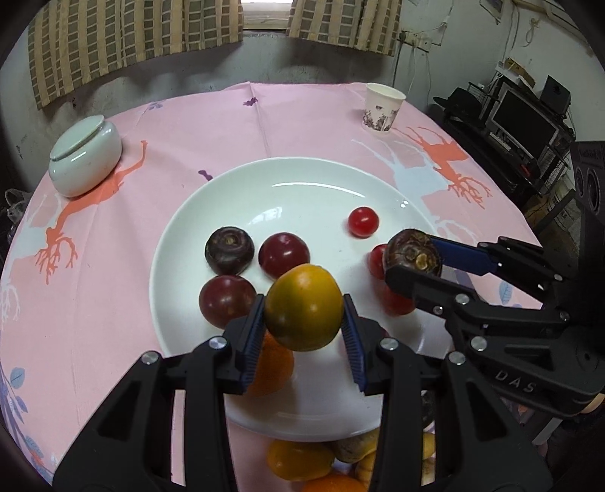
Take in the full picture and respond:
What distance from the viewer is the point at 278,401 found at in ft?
0.421

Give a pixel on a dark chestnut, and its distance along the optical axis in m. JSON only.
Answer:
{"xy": [229, 254], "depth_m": 0.173}

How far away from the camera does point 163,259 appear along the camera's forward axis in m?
0.160

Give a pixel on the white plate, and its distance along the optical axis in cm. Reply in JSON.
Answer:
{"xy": [314, 180], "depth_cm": 24.7}

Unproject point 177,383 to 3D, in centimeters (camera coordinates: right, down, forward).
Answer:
(-4.4, 5.1, 6.2)

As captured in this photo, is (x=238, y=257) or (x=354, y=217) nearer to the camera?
(x=238, y=257)

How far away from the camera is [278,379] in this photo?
0.119 meters

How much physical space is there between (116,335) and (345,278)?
212mm

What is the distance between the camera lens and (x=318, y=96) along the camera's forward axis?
0.432m

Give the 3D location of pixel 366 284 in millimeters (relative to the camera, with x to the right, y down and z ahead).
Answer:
(56, 39, 197)

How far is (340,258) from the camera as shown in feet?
0.687

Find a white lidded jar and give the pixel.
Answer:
(85, 161)

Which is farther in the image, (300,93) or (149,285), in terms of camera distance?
(300,93)

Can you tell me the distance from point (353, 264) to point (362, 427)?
139mm

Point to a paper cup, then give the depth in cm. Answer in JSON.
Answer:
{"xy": [383, 108], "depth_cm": 32.7}

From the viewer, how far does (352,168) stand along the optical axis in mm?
246

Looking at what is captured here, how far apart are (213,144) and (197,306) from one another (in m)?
0.233

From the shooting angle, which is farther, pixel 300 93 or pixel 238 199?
pixel 300 93

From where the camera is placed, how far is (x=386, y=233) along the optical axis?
0.758 ft

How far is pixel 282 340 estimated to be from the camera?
9.6 cm

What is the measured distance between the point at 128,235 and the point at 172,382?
0.200 metres
